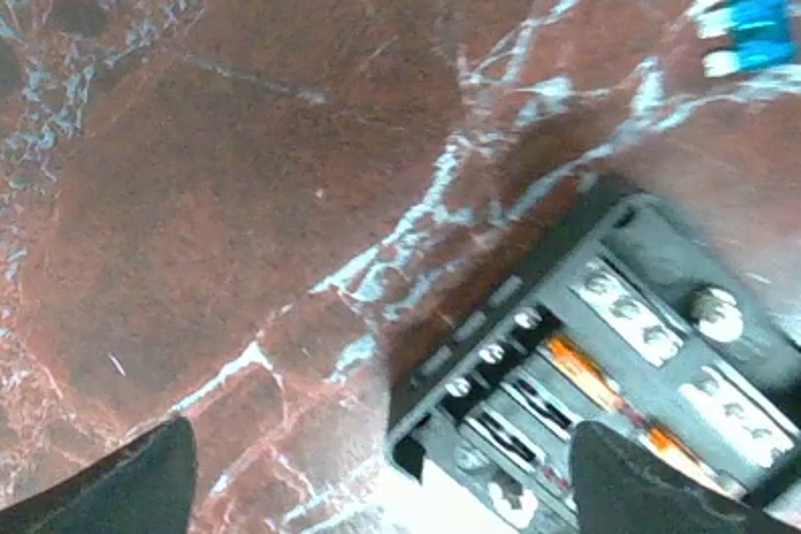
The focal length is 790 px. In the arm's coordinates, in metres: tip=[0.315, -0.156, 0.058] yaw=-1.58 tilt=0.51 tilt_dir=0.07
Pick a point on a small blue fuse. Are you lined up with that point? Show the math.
Small blue fuse: pixel (753, 19)
Going straight down, the gripper lands at: (371, 311)
Offset right in the picture ≈ 0.089 m
Offset up in the picture ≈ 0.073 m
Picture right, in the arm's axes = (cos(yaw), sin(yaw)) = (cos(-1.58), sin(-1.58)) = (-0.009, -1.000)
Picture up, in the arm's axes = (-sin(yaw), cos(yaw)) = (1.000, -0.009)
Move = offset right * picture right + offset up * picture up = 0.089 * (-0.009, -1.000) + 0.073 * (1.000, -0.009) = (0.072, -0.090) m
Goal = tip + move = (0.315, -0.156) + (0.072, -0.090) = (0.387, -0.246) m
Distance to move = sqrt(0.072^2 + (-0.090)^2) = 0.115 m
Lined up (within 0.02 m)? 0.115 >= 0.02, so no
